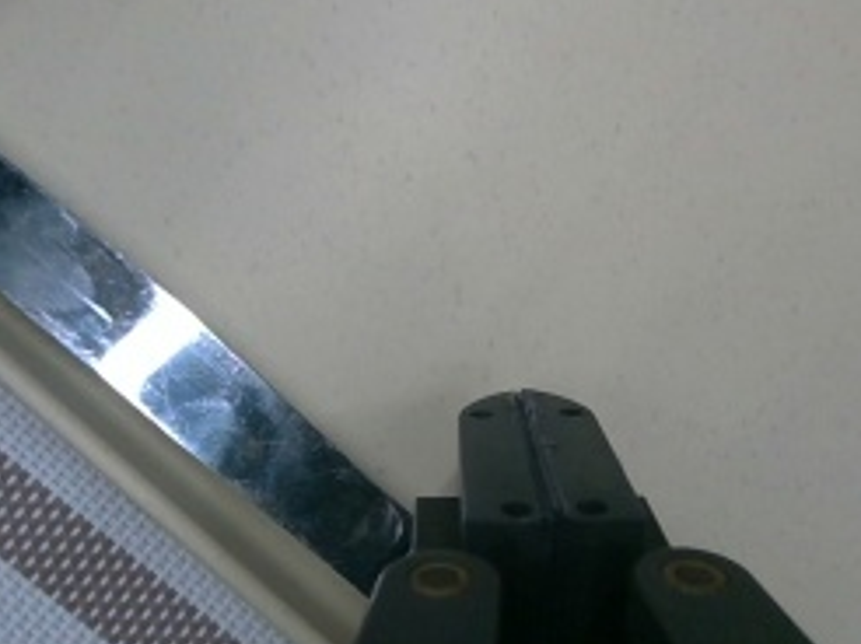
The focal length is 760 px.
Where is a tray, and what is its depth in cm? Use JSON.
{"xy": [785, 218], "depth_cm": 13.6}
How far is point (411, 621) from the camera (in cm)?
6.4
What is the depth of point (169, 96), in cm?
12.1
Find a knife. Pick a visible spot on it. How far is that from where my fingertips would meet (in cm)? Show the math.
Where the fingertips would meet: at (523, 453), depth ≈ 11.4 cm
Knife: at (89, 299), depth ≈ 11.5 cm
Forward = object depth - fingertip depth = 11.5 - 11.4 = 0.1 cm
Right of the fingertips ≈ -6.6 cm
Down from the fingertips ≈ -2.3 cm
Total distance = sqrt(forward^2 + right^2 + down^2) = sqrt(0.1^2 + (-6.6)^2 + (-2.3)^2) = 7.0 cm
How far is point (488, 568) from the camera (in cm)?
7.0
